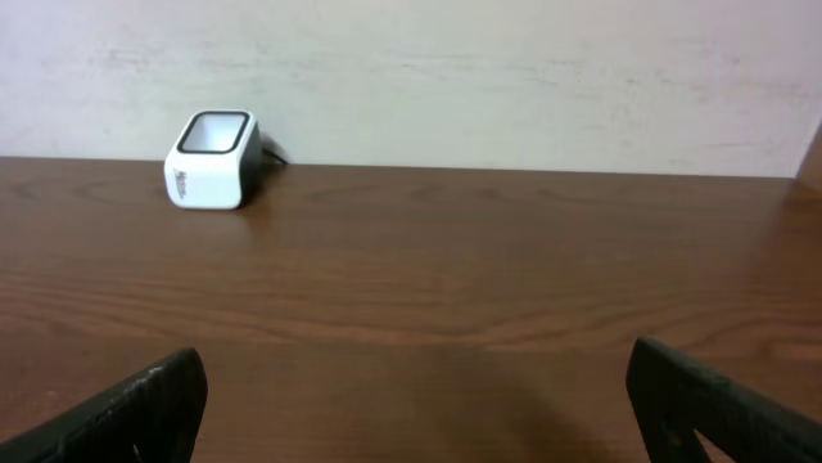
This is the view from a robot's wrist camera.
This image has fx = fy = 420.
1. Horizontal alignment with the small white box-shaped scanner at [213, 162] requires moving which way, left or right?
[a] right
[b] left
[b]
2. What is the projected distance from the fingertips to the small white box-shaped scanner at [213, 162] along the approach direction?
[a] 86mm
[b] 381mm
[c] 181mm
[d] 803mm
[b]
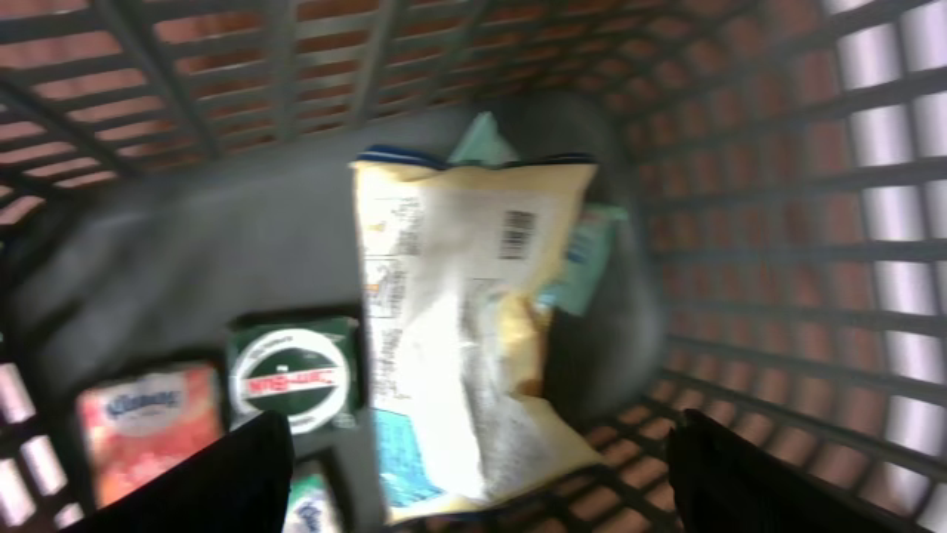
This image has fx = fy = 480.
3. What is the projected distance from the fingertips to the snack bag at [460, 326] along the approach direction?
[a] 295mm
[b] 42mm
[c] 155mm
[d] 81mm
[c]
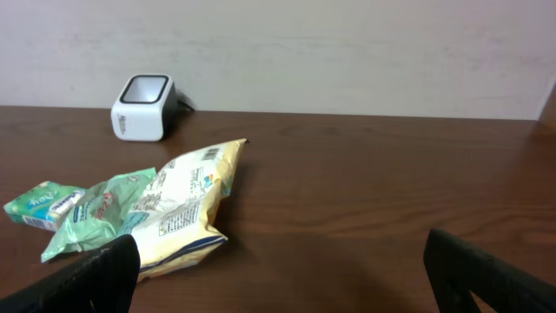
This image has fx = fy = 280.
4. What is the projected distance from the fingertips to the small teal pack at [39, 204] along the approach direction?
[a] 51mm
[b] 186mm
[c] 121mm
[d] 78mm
[b]
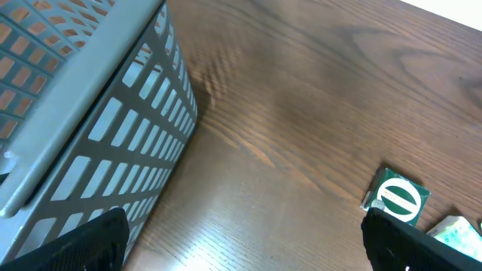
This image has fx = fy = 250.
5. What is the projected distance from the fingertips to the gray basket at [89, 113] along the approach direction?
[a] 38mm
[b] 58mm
[a]
